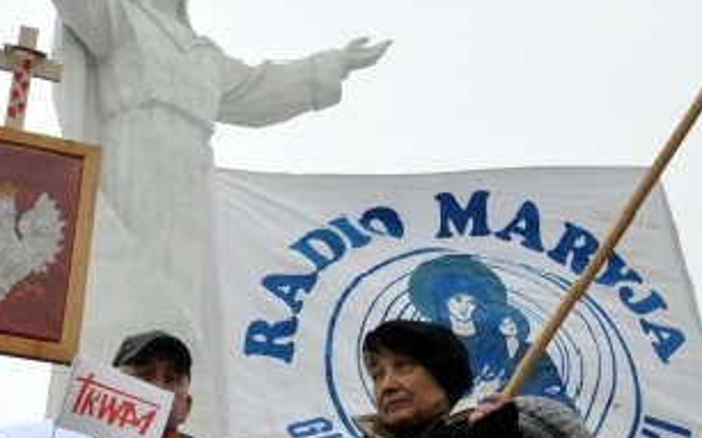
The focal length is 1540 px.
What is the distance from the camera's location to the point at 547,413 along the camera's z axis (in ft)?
13.8

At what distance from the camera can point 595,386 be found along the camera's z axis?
6207 millimetres

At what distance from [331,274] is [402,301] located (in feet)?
1.02

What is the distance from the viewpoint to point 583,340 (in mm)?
6303

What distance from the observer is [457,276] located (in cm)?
636

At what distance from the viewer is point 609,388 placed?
20.3ft

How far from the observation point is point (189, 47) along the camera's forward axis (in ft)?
39.7

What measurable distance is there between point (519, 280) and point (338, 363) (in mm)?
875

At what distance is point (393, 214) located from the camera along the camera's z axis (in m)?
6.48

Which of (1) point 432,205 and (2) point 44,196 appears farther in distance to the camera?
(1) point 432,205

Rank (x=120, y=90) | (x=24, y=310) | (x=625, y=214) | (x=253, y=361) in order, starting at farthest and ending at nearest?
(x=120, y=90) → (x=253, y=361) → (x=24, y=310) → (x=625, y=214)

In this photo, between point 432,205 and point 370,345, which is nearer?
point 370,345

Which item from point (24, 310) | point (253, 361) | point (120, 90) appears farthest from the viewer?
point (120, 90)

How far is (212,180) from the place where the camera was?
6440mm

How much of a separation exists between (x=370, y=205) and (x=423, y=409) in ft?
9.62

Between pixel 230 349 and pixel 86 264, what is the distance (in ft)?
4.43

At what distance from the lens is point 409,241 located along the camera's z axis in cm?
643

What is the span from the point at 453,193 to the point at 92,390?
2.97 meters

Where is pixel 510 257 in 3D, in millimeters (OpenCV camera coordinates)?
(667, 163, 6473)

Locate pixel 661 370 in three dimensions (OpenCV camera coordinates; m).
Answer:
(1.25, 0.61, 6.27)

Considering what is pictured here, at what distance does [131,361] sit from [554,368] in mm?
2498

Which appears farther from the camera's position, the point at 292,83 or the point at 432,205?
the point at 292,83

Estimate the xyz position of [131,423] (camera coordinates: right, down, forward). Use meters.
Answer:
(-0.55, 0.52, 3.86)
